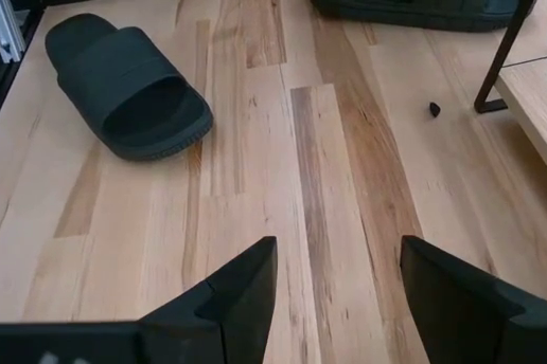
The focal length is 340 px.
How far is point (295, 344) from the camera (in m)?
0.232
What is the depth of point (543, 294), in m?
0.235
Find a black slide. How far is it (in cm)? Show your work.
Position in the image: (145, 111)
Endpoints: (85, 120), (160, 53)
Size in pixels = √((160 − 85)² + (120 − 53)²) = 101 px
Real size ≈ 9.0 cm
Distance = focal length × real size ÷ size in pixels = 340 × 9.0 ÷ 101 = 30.3 cm
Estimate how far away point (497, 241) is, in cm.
25.5
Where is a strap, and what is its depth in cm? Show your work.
Position in the image: (121, 65)
Endpoints: (75, 105), (156, 48)
Size in pixels = √((156 − 75)² + (105 − 48)²) = 99 px
Real size ≈ 9.0 cm
Distance = focal length × real size ÷ size in pixels = 340 × 9.0 ÷ 99 = 30.9 cm
